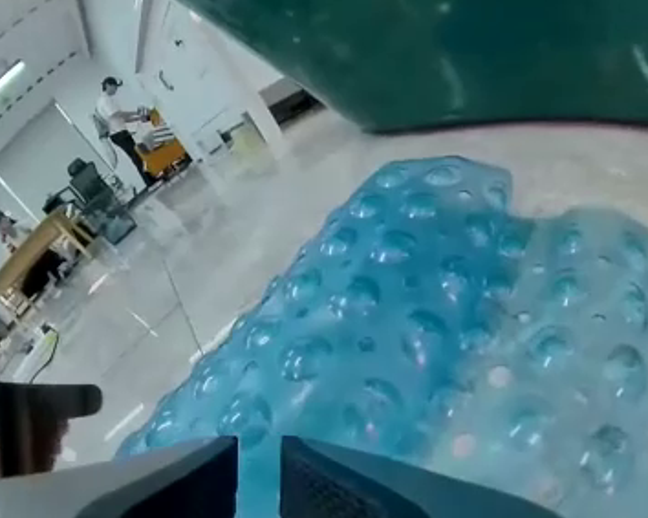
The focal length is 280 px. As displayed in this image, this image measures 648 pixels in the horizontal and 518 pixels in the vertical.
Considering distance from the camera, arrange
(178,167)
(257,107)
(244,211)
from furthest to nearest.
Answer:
(178,167), (257,107), (244,211)

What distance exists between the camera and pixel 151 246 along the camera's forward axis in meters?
0.726

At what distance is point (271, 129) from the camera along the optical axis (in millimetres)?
1000

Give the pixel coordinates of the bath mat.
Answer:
[553,341]

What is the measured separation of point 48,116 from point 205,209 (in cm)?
515.7

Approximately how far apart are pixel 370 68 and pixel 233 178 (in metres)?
0.586

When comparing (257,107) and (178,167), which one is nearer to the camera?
(257,107)

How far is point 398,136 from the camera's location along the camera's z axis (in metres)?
0.452

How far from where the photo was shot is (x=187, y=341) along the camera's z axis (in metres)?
0.269

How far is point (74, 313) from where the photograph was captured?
2.198 ft

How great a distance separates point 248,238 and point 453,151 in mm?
299

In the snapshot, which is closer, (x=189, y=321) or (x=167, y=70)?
(x=189, y=321)

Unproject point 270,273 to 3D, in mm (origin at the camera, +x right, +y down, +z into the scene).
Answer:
(-58, 15, 298)

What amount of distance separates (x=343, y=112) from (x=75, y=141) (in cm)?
516.5

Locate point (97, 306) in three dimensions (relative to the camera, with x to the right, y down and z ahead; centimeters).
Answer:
(-59.3, 10.9, 56.9)

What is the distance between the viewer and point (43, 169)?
3070mm

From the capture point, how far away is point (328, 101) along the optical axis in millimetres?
504

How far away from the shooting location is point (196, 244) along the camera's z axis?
510 millimetres
